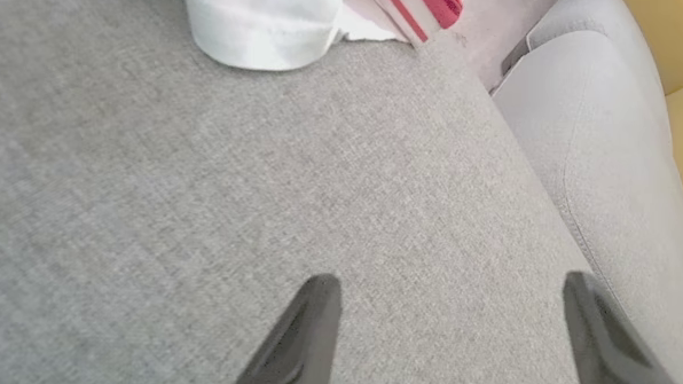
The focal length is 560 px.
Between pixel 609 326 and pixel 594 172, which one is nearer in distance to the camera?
pixel 609 326

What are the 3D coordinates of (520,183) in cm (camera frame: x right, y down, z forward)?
(11.1, -0.6, 33.6)

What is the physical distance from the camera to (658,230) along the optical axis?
71.8 centimetres

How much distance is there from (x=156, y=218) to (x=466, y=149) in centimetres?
18.4

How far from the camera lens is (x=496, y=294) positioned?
0.242 meters

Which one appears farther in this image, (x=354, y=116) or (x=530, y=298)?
(x=530, y=298)

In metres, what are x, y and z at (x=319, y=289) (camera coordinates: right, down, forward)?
(-0.004, 0.017, 0.101)

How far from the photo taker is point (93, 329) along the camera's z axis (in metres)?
0.125

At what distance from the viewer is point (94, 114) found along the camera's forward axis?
14.7 cm

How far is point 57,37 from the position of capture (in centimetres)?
14.9

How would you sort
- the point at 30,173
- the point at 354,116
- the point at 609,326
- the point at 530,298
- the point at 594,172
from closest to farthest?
the point at 609,326 → the point at 30,173 → the point at 354,116 → the point at 530,298 → the point at 594,172

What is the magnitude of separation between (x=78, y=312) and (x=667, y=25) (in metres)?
2.875

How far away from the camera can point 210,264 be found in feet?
0.488

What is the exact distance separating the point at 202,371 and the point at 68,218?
0.044 m

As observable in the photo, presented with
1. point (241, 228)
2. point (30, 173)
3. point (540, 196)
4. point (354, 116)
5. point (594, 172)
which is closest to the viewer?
point (30, 173)

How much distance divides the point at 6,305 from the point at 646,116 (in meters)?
1.269

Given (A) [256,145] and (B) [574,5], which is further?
(B) [574,5]

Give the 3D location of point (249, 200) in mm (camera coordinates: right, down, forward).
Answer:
(-25, 3, 166)

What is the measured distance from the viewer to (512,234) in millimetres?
285

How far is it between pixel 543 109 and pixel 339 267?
2.442ft

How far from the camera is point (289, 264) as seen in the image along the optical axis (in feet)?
0.542

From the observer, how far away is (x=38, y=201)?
0.424ft

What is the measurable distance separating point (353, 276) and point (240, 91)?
0.067m
